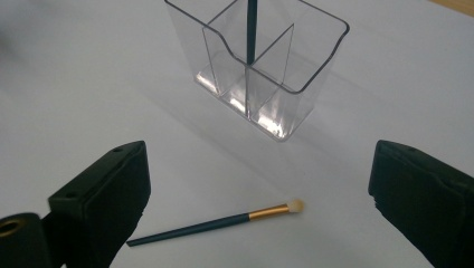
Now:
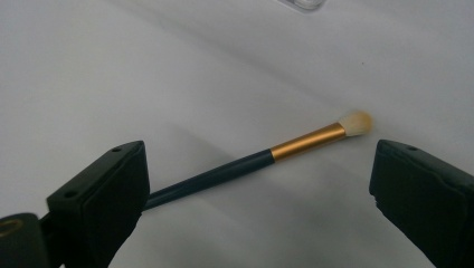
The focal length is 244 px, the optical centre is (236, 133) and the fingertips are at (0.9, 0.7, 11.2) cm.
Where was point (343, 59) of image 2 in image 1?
[294, 169]
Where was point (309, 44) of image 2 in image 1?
[277, 158]
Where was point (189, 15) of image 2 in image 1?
[216, 133]
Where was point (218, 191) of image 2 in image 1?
[210, 234]
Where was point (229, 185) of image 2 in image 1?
[217, 231]
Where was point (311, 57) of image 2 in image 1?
[277, 166]
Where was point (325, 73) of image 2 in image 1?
[283, 175]
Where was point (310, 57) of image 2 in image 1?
[277, 166]
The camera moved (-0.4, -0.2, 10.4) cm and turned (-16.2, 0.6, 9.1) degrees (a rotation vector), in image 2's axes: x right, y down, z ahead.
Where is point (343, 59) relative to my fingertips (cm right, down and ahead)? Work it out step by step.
Match in image 1: (294, 169)
Lens distortion: small
Corrected for the turn = (294, 169) rotated by (16.2, -0.6, -9.1) degrees = (291, 90)
Disparity in x = 291 - 343 = -52 px
Pixels from centre = 291 - 236 = 55 px
Depth = (focal length * move right - pixels from centre * move ahead) / disparity = (244 * (-0.4) - 55 * 10.4) / (-52) = (-97.6 - 572) / (-52) = -669.6 / (-52) = 12.9 cm
Right of the camera = (x - centre x) * depth / focal length = (343 - 236) * 12.9 / 244 = 5.7 cm
Down from the camera = (y - centre y) * depth / focal length = (59 - 133) * 12.9 / 244 = -3.9 cm
From the fingertips = (right, down, depth) - fingertips = (5.7, -3.9, 12.9) - (0.9, 0.7, 11.2) = (4.8, -4.6, 1.7) cm
If I closed now, would that point be between the fingertips? no
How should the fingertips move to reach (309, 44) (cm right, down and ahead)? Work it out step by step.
Match in image 1: (277, 158)
Lens distortion: small
Corrected for the turn = (277, 158) rotated by (16.2, -0.6, -9.1) degrees = (273, 82)
Disparity in y = 82 - 44 = 38 px
Pixels from centre = 82 - 133 = -51 px
Depth = (focal length * move down - pixels from centre * move ahead) / disparity = (244 * (-0.2) - (-51) * 10.4) / 38 = (-48.8 - (-530.4)) / 38 = 481.6 / 38 = 12.7 cm
Right of the camera = (x - centre x) * depth / focal length = (309 - 236) * 12.7 / 244 = 3.8 cm
Down from the camera = (y - centre y) * depth / focal length = (44 - 133) * 12.7 / 244 = -4.6 cm
From the fingertips = (right, down, depth) - fingertips = (3.8, -4.6, 12.7) - (0.9, 0.7, 11.2) = (2.9, -5.3, 1.5) cm
If I closed now, would that point be between the fingertips? no
